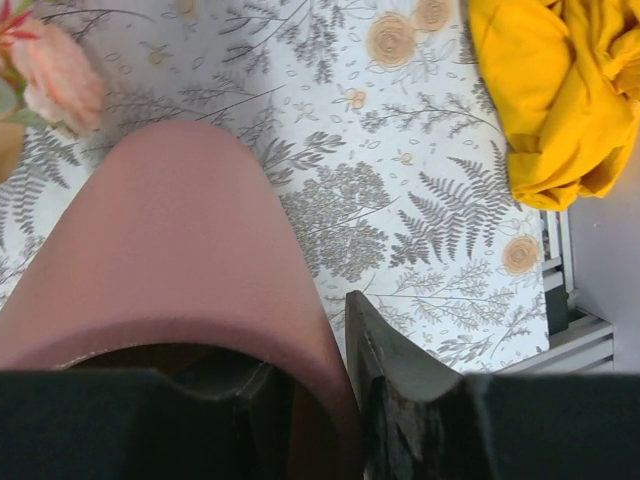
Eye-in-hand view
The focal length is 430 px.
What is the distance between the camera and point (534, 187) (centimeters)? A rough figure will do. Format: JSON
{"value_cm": 38}

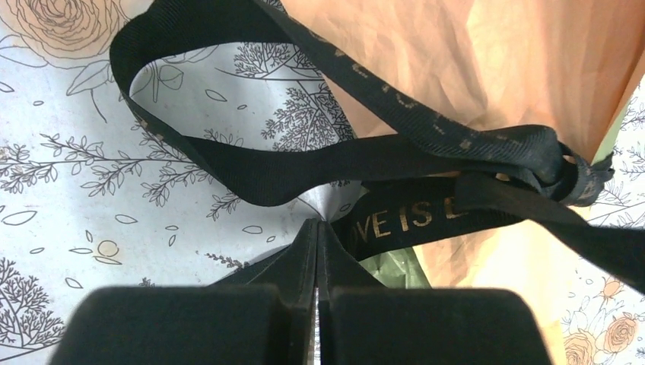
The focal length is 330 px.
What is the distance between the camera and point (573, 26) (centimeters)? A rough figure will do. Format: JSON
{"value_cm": 10}

